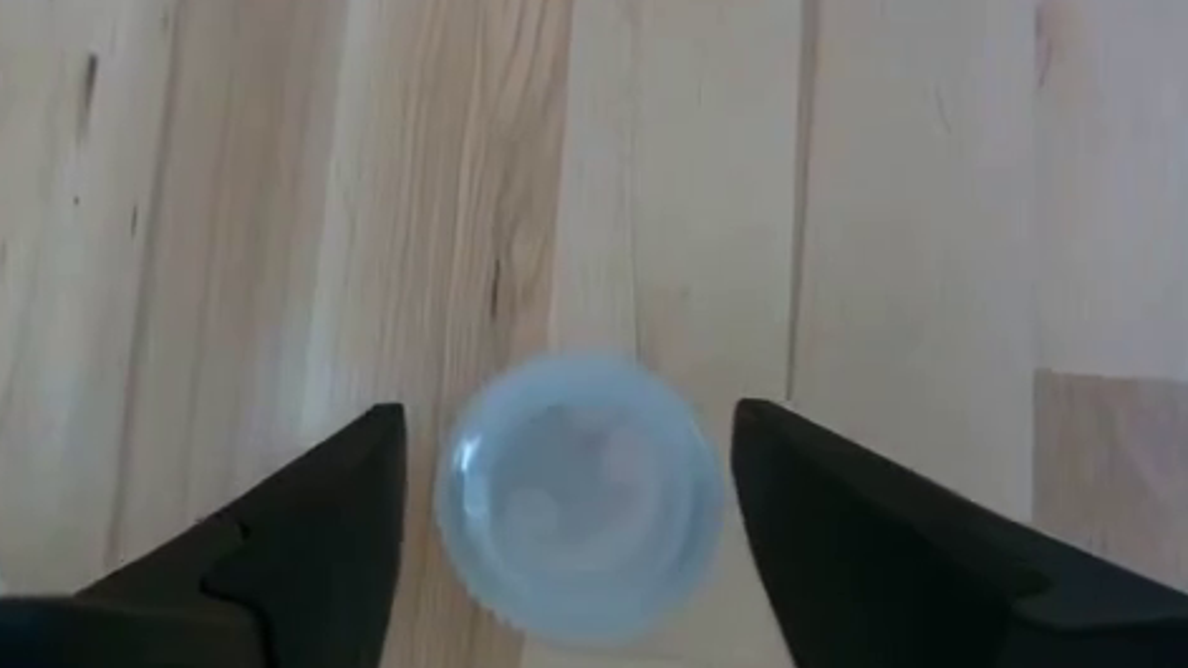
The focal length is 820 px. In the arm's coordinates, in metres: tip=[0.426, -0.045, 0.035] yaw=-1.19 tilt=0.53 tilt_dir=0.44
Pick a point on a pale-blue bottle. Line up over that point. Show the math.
Pale-blue bottle: at (576, 500)
Where the gripper would land: (561, 444)
Gap right in the picture ≈ 0.002 m
Gap up in the picture ≈ -0.009 m
Picture right, in the arm's axes = (cos(yaw), sin(yaw)) = (cos(-1.19), sin(-1.19)) = (0.372, -0.928)
Picture up, in the arm's axes = (-sin(yaw), cos(yaw)) = (0.928, 0.372)
Move = gap right × picture right + gap up × picture up = 0.002 × (0.372, -0.928) + (-0.009) × (0.928, 0.372) = (-0.008, -0.005) m
Target = tip + move = (0.426, -0.045) + (-0.008, -0.005) = (0.418, -0.050) m
Distance to move = √((-0.008)² + (-0.005)²) = 0.009 m
Lined up to begin with (within 0.02 m)? 0.009 < 0.02, so yes
